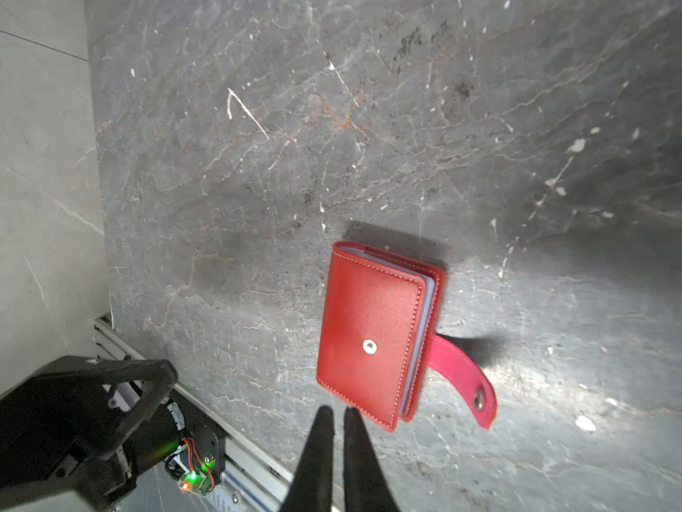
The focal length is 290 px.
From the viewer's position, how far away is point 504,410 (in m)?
0.168

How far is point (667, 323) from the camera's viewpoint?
127 millimetres

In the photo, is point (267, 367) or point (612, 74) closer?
point (612, 74)

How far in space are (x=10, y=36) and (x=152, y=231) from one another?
1.212 ft

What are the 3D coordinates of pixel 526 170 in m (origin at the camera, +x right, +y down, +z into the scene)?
(0.096, -0.042, 0.149)

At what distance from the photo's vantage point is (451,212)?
0.562 feet

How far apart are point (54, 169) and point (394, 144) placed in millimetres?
608

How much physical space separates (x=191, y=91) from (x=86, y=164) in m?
0.378

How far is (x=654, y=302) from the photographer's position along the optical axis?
129mm

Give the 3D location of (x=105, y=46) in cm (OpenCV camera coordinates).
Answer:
(-32.7, -27.3, 39.6)

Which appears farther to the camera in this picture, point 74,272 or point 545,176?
point 74,272

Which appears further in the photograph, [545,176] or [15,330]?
[15,330]

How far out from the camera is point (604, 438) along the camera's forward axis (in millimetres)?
144

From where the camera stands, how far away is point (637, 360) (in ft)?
0.440

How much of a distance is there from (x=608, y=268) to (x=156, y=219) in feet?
1.445

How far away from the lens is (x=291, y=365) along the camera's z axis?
0.866 feet

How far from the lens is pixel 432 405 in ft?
0.631

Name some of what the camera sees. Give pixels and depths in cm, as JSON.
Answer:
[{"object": "covers", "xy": [369, 336], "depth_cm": 18.6}]
